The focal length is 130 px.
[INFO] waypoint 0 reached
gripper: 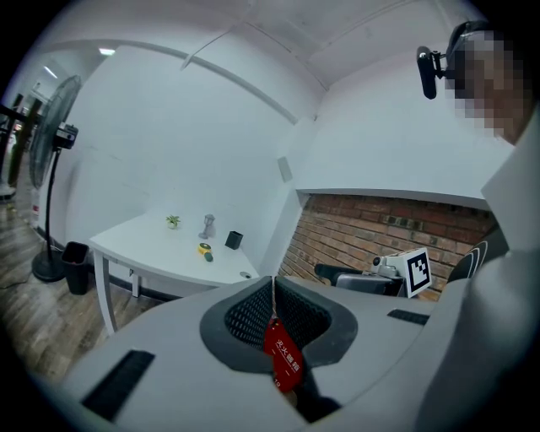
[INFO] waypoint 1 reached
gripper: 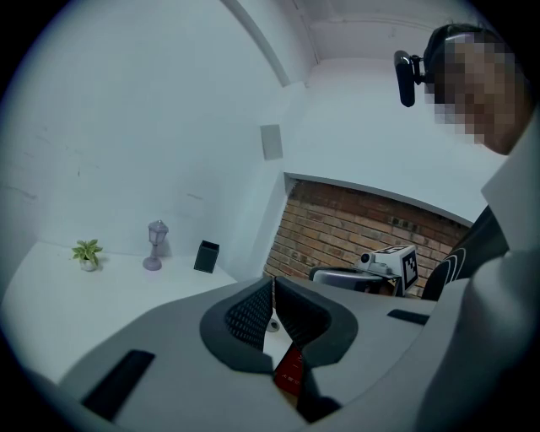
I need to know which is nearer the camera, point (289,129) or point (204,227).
point (204,227)
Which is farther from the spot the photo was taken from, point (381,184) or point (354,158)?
point (354,158)
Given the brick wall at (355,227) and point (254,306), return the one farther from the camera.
brick wall at (355,227)
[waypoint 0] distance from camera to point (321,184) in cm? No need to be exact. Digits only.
86
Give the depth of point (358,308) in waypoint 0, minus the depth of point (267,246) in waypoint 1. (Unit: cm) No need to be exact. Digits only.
-87
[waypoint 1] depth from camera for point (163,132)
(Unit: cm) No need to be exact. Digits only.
34
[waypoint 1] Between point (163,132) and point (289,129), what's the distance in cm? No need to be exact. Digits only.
70
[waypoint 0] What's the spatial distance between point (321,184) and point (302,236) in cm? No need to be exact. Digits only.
45
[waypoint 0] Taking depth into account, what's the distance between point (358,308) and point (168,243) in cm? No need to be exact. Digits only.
79
